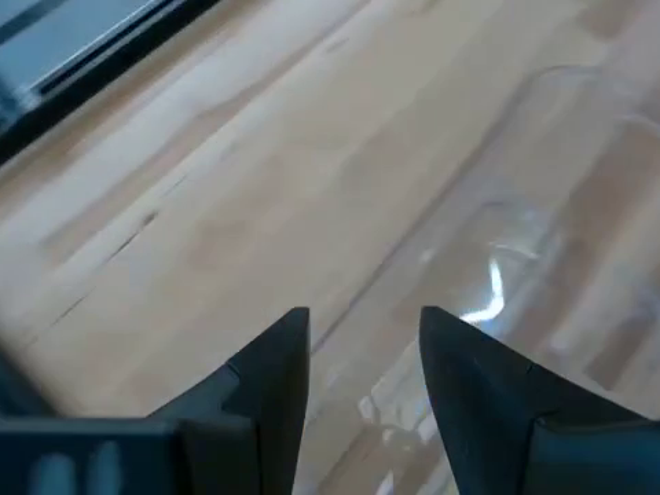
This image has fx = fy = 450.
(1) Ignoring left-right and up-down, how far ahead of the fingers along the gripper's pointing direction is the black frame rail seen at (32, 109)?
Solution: Roughly 0.225 m.
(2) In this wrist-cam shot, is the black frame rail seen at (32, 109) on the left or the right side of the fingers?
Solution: I'd say left.
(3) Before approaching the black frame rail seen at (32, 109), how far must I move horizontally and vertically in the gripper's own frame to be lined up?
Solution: Move 0.218 m to the left and 0.044 m up.
